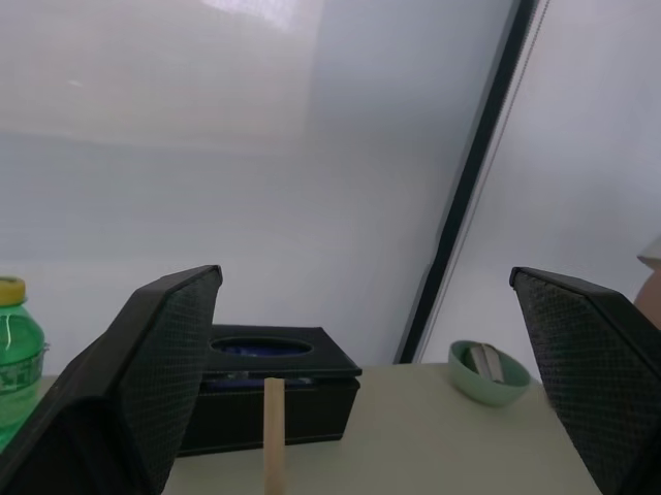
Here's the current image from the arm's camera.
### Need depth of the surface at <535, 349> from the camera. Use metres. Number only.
0.093

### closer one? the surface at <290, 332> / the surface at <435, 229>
surface at <290, 332>

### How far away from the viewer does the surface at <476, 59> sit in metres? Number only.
0.806

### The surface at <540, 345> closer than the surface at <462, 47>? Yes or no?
Yes

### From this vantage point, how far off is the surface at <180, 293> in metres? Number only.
0.079

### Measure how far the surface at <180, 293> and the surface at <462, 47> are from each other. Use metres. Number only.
0.860

